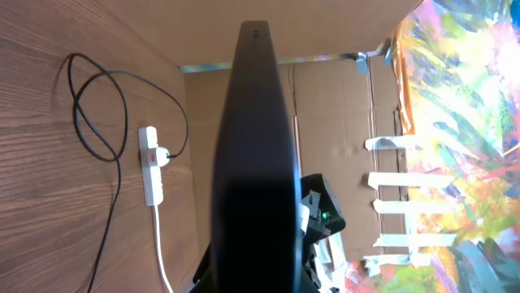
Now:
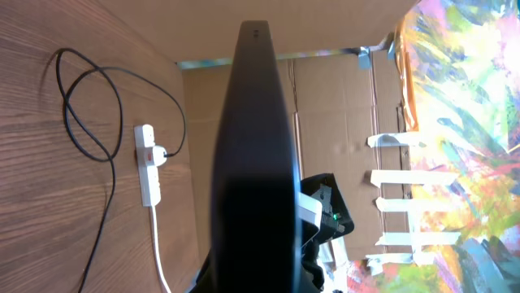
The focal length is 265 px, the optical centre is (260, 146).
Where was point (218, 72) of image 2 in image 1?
[219, 75]
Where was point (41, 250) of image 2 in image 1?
[52, 244]
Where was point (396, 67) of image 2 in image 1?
[392, 72]
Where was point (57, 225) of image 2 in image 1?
[66, 221]
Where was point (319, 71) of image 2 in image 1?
[318, 75]
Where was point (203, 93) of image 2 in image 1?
[204, 96]
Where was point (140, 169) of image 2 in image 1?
[144, 170]
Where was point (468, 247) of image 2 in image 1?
[464, 248]
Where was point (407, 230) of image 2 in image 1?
[404, 232]
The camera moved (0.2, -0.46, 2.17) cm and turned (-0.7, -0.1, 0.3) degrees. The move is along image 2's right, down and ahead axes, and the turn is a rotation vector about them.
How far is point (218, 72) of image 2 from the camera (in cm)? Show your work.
Match in image 1: (219, 75)
Lens distortion: small
Without the rotation = (219, 75) rotated by (0.7, 0.1, -0.3) degrees = (219, 72)
Parallax in x = 219 - 218 = 1 px, too small to triangulate
Depth ~ 105.6 cm
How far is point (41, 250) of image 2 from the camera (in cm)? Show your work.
Match in image 1: (52, 244)
Lens distortion: small
Without the rotation = (52, 244) rotated by (0.7, 0.1, -0.3) degrees = (54, 241)
Parallax in x = 54 - 41 = 13 px
Pixels from centre = 54 - 260 = -206 px
Depth = (focal length * move right - pixels from centre * move ahead) / parallax = (265 * 0.2 - (-206) * 2.17) / 13 = (53 - (-447.02)) / 13 = 500.02 / 13 = 38.5 cm
